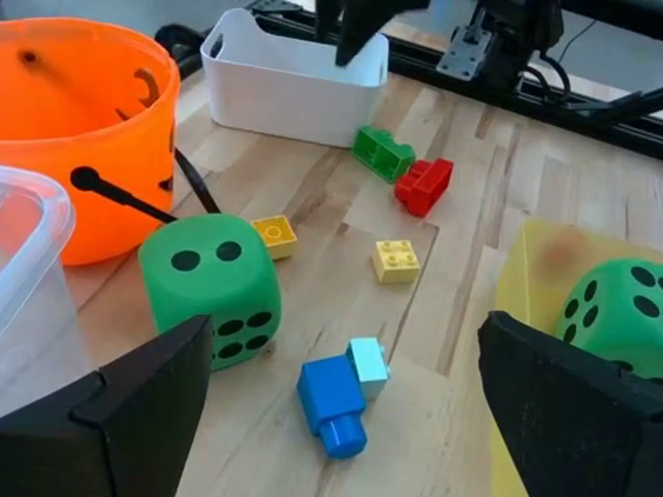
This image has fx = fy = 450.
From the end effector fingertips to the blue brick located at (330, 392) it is 186 millimetres.
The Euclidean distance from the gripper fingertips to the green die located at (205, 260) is 183 millimetres.
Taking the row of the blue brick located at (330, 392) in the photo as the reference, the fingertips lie above it.
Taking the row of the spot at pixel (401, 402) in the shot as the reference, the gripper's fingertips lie above it.
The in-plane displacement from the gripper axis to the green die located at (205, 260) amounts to 71 millimetres to the left and 44 millimetres down.
